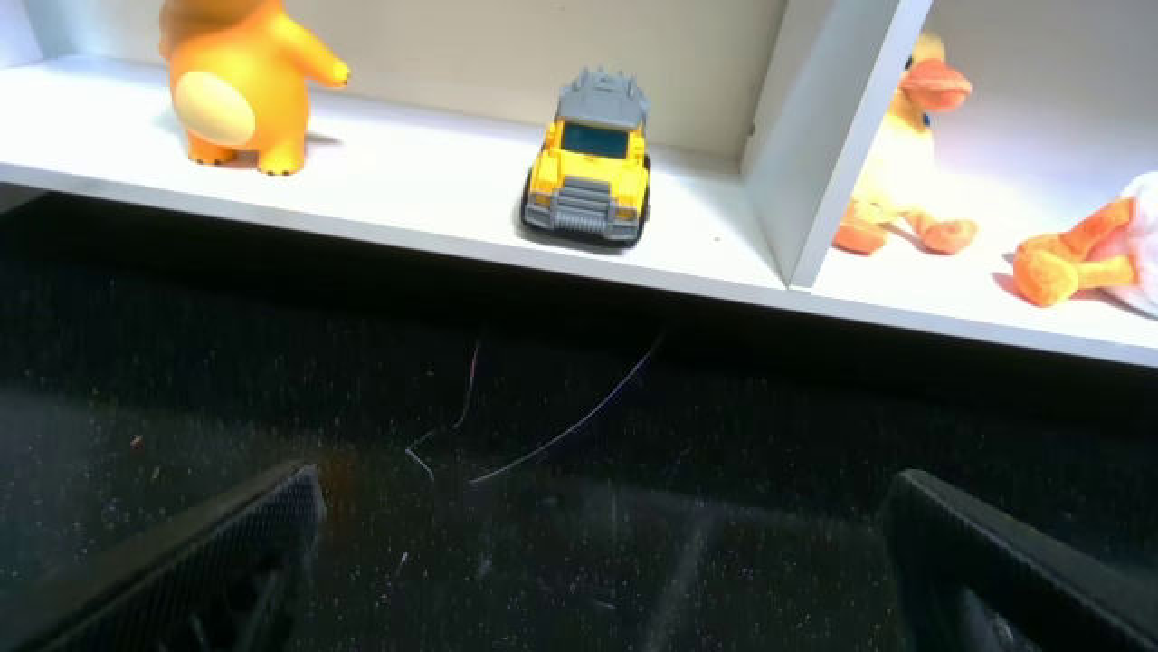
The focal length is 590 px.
Operator: I'm about to grab the yellow truck near (587, 156). How wide is it (centimetres)? No need to be exact.
Robot: 5 centimeters
